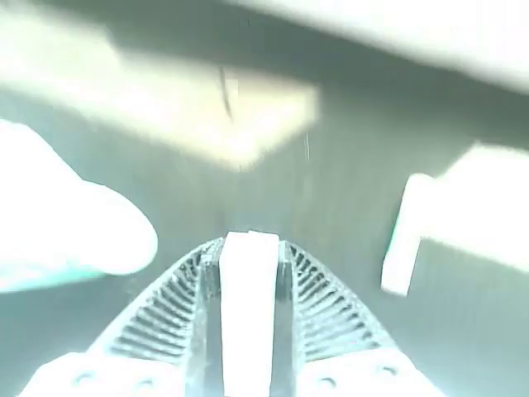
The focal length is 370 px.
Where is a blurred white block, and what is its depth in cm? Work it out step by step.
Pixel: (417, 236)
Endpoints: (391, 292), (425, 175)
Span in the image = √((425 − 391)² + (292 − 175)²) = 122 px
Physical span ≈ 10.4 cm
Distance = focal length × physical span / span in the image = 370 × 10.4 / 122 = 31.5 cm
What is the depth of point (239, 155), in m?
0.317
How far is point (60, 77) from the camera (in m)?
0.321
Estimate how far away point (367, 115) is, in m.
0.332
